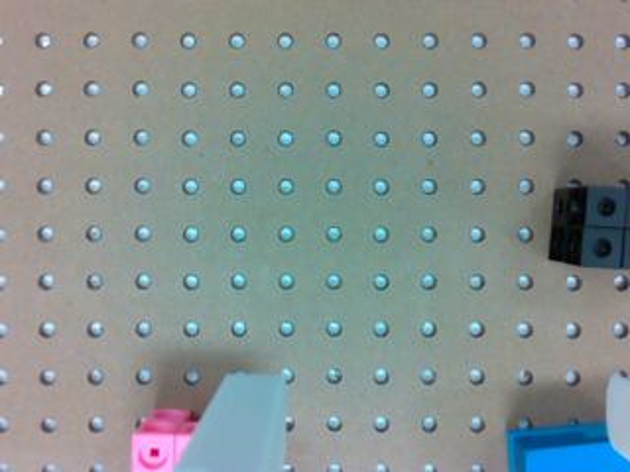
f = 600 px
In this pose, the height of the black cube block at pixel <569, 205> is 31 millimetres.
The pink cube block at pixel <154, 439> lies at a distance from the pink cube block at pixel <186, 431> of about 15 millimetres.
